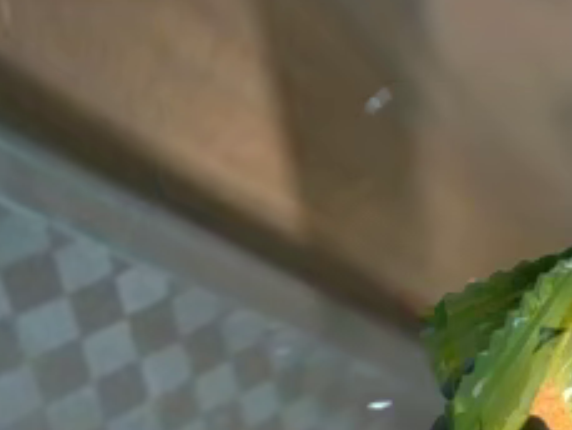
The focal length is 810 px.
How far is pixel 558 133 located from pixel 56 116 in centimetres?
21.2

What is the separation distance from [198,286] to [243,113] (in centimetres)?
5.2

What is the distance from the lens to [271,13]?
24.8 cm

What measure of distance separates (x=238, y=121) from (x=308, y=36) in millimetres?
36

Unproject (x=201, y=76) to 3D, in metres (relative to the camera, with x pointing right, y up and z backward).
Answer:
(-0.023, 0.039, -0.238)

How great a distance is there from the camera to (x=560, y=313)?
8.7cm

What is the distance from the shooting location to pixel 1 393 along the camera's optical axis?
0.220 metres

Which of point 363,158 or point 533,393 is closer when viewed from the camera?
point 533,393

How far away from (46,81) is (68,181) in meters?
0.025

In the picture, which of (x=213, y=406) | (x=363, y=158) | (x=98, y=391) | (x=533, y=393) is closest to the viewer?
(x=533, y=393)

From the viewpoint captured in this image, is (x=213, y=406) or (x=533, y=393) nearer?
(x=533, y=393)

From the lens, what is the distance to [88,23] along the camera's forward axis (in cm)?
21.9

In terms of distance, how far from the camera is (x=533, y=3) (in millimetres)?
317

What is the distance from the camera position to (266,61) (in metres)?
0.250

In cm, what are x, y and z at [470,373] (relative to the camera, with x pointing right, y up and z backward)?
(2.0, -1.7, -8.8)

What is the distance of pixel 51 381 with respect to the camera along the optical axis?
22.7 centimetres

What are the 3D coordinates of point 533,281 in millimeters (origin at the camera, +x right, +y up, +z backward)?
(29, -8, -92)

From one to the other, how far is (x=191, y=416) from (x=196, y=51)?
10.5 centimetres

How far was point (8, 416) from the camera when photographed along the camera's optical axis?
8.74 inches

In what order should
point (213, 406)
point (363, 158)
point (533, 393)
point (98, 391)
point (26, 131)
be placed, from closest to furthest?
point (533, 393) < point (26, 131) < point (98, 391) < point (213, 406) < point (363, 158)

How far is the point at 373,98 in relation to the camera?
0.904 feet

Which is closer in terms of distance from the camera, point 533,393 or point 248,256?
point 533,393

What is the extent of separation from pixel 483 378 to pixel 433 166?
0.712 feet
